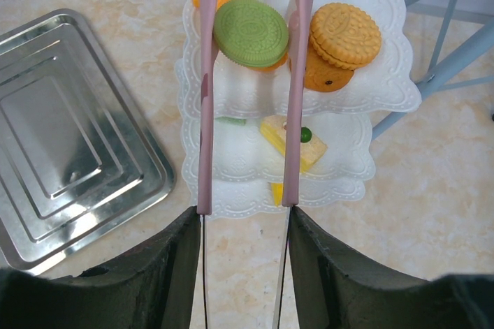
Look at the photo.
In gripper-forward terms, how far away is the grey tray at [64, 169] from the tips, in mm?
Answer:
202 mm
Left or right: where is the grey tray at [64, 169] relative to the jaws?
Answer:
left
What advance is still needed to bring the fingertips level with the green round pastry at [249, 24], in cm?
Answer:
10.3 cm
